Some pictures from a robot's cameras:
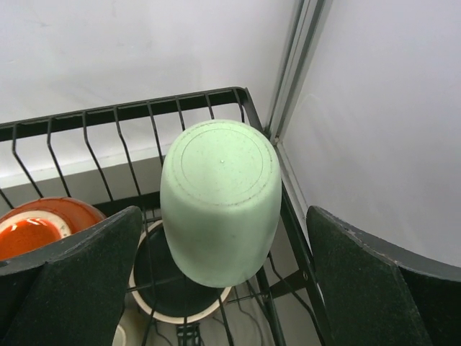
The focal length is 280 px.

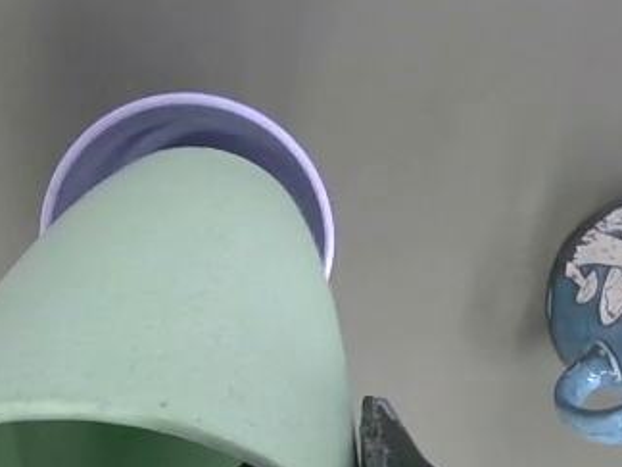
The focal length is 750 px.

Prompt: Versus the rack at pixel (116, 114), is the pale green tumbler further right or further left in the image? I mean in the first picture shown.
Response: right

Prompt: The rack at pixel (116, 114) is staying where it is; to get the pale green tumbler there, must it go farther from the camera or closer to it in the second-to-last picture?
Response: farther

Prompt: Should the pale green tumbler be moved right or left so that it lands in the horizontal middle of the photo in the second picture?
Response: right

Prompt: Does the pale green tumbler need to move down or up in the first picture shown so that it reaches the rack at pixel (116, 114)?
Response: up

